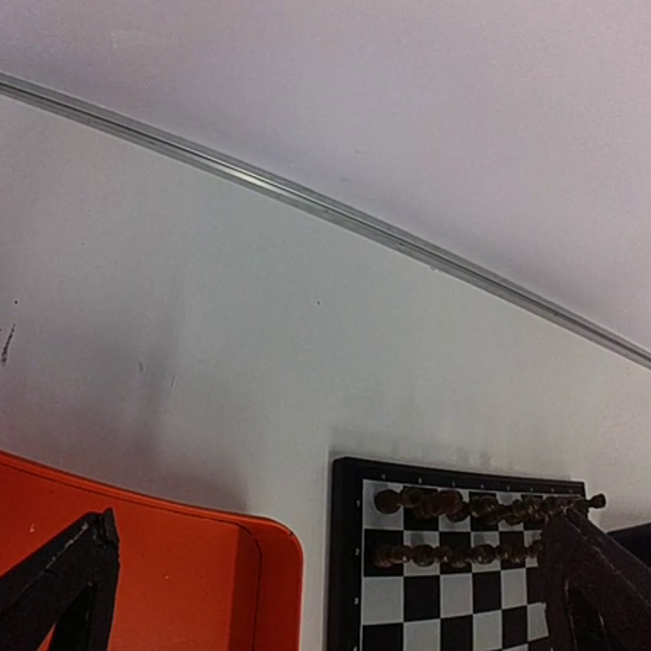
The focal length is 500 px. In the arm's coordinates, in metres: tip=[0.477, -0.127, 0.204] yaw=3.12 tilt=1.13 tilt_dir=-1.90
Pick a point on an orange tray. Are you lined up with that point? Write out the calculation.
Orange tray: pixel (16, 520)
Going straight down, the gripper lands at: (139, 562)
Error right in the image: about -0.069 m
Error up in the image: about 0.009 m
Image right, in the arm's axes = (cos(yaw), sin(yaw)) = (cos(3.12), sin(3.12)) = (-1.000, 0.022)
Image up, in the arm's axes = (-sin(yaw), cos(yaw)) = (-0.022, -1.000)
Move = error right * image right + error up * image up = -0.069 * (-1.000, 0.022) + 0.009 * (-0.022, -1.000) = (0.069, -0.011) m
New position = tip + move = (0.477, -0.127) + (0.069, -0.011) = (0.546, -0.138) m
Length of the move = sqrt(0.069^2 + (-0.011)^2) = 0.070 m
Lined up (within 0.02 m)? 0.070 >= 0.02, so no
